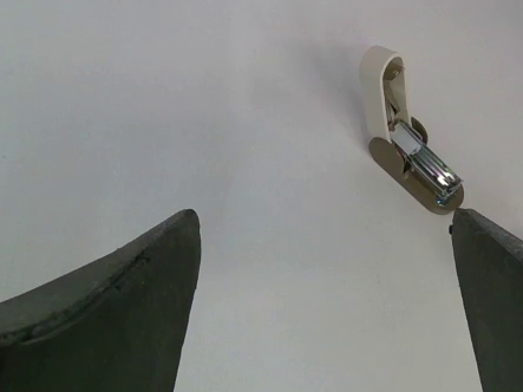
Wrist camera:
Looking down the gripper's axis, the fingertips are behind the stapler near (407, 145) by 4.6 in.
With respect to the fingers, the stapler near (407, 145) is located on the right.
